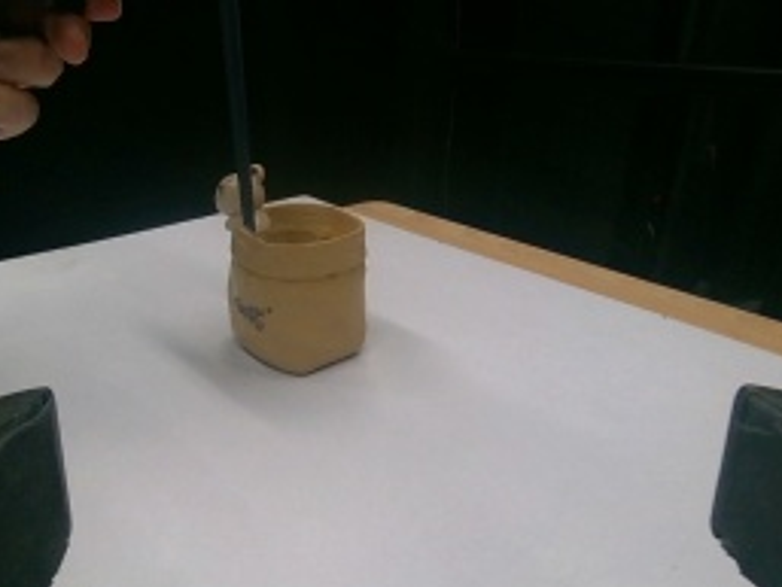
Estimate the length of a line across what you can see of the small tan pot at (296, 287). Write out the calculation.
Physical size ≈ 7.4 cm
Edges: (229, 276), (363, 276)
Size in the image = 363 − 229 = 134 px
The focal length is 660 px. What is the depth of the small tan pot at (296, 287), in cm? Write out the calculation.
Distance from the camera = focal length × physical size ÷ size in the image = 660 × 7.4 ÷ 134 = 36.4 cm
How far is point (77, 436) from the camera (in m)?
0.321
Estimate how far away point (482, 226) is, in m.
1.673
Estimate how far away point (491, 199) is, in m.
1.630
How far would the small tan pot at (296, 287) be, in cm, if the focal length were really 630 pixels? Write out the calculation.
Distance from the camera = focal length × physical size ÷ size in the image = 630 × 7.4 ÷ 134 = 34.8 cm
